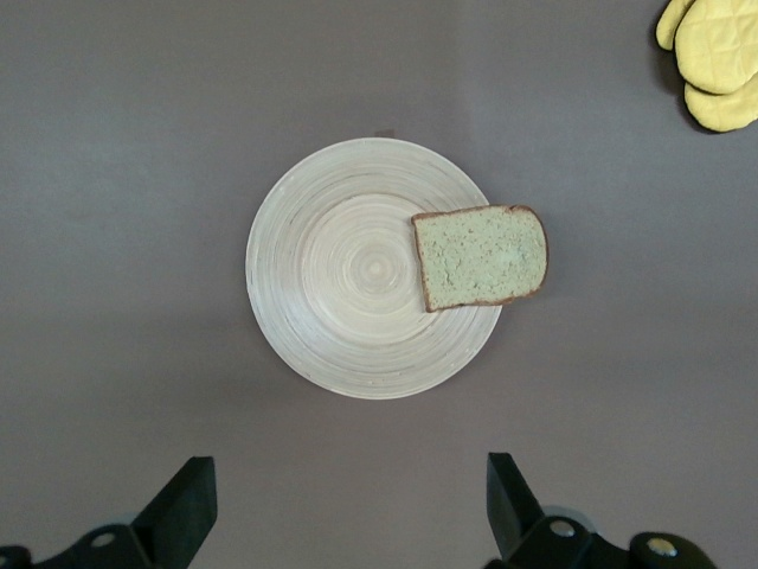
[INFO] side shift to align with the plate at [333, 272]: Left 0.05 metres
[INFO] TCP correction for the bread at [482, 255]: Right 0.12 metres, up 0.07 metres
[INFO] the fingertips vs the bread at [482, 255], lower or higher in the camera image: Lower
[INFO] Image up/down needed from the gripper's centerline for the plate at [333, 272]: Up
